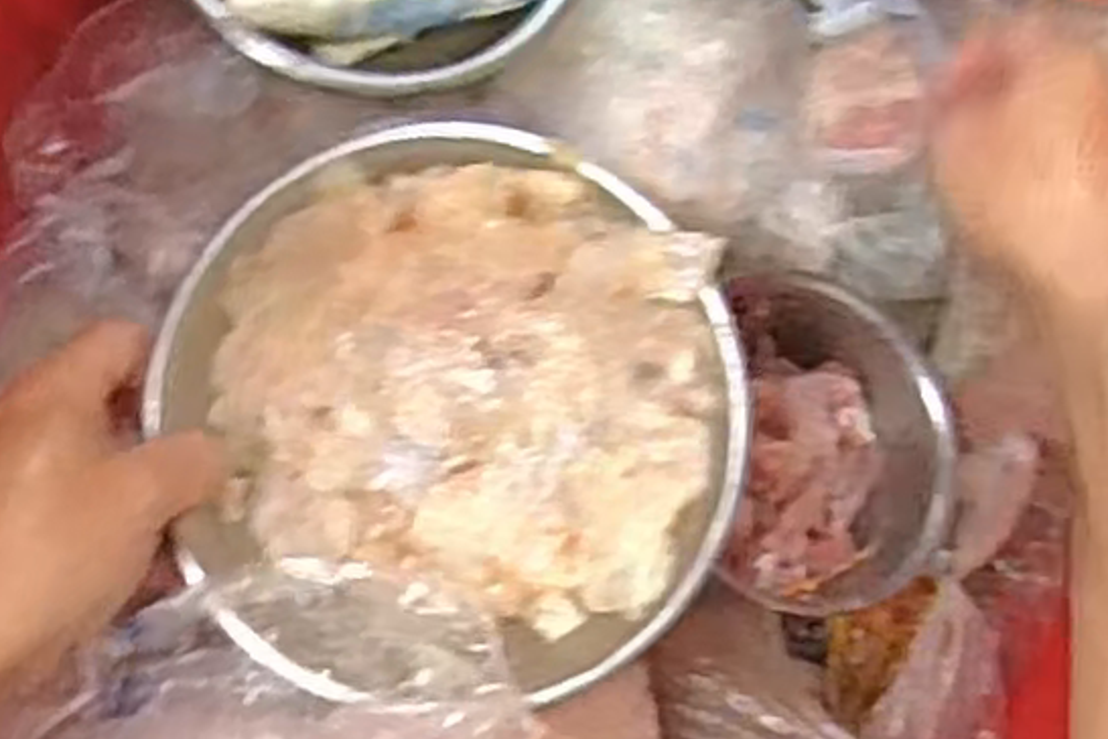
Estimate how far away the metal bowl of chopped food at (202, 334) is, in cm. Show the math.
Opposite edges: (139, 414), (752, 414)
Physical size ≈ 18.6 cm
Apparent size = 752 − 139 = 613 px
Focal length ≈ 1400 px
Distance = focal length × physical size / apparent size = 1400 × 18.6 / 613 = 42.5 cm
